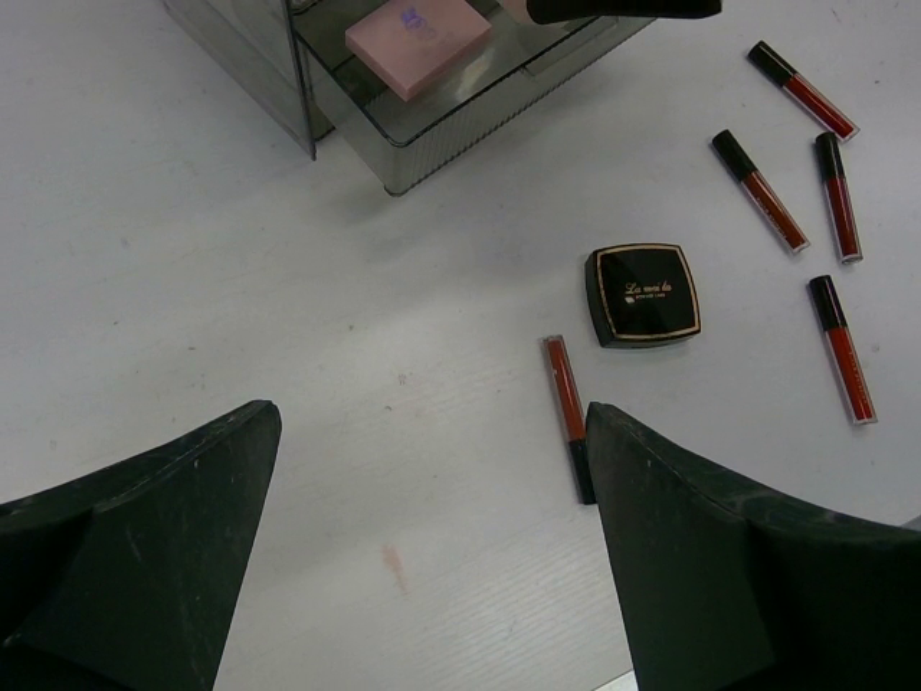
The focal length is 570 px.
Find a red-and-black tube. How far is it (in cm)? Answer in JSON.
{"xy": [569, 411], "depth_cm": 34.5}
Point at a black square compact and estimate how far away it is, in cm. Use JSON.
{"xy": [646, 295], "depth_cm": 36.0}
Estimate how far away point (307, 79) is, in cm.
30.6
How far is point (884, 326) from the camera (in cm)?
39.6
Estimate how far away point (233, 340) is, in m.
0.341
